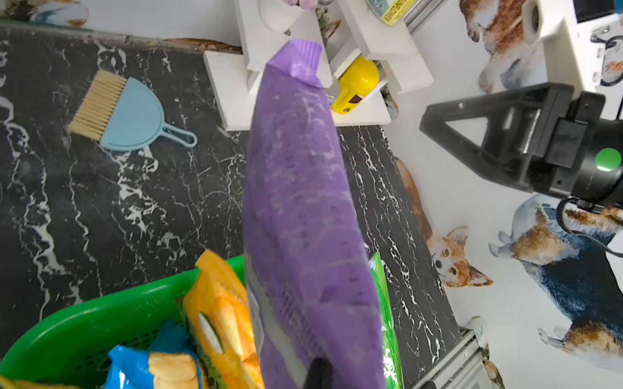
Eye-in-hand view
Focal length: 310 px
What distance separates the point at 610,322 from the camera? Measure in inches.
20.3

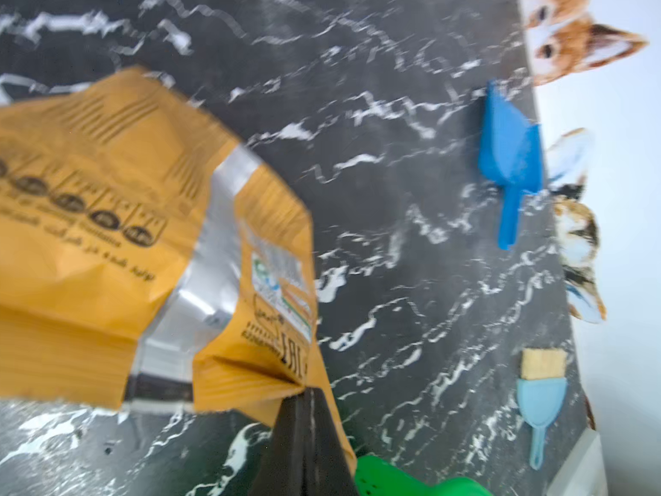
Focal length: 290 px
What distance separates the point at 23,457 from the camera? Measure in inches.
5.8

